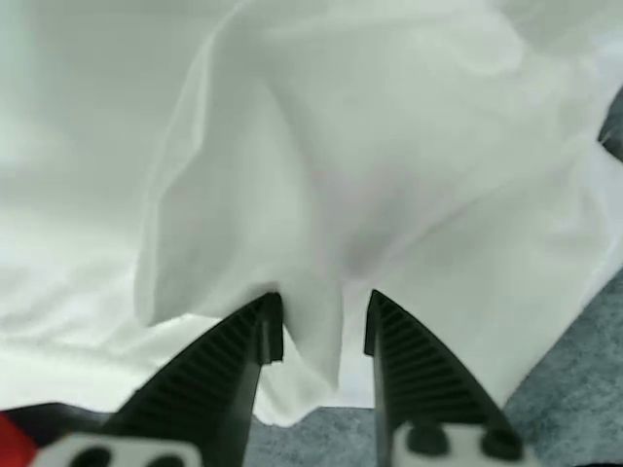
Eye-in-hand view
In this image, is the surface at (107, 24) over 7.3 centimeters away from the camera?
yep
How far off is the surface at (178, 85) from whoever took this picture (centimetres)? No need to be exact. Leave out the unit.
13
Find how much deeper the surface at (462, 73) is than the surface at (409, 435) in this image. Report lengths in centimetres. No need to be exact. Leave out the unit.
5
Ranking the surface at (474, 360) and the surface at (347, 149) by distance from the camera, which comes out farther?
surface at (474, 360)
